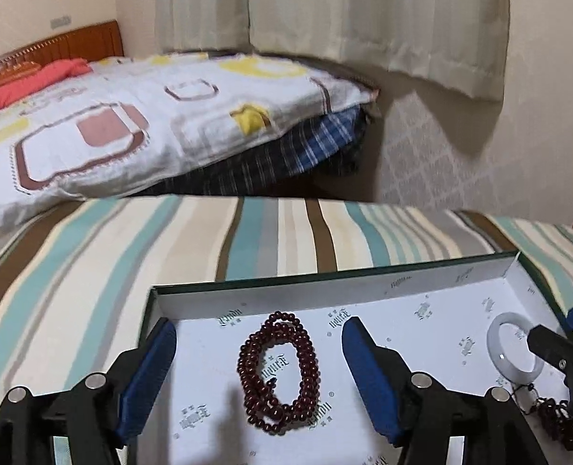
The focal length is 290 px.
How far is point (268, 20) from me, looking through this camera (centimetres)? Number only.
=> 83.5
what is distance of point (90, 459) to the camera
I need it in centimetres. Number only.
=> 3.8
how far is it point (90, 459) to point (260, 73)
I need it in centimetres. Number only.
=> 82.4
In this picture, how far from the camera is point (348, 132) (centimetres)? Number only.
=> 66.9
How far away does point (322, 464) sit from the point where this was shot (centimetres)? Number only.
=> 12.1
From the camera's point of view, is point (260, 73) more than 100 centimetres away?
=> no
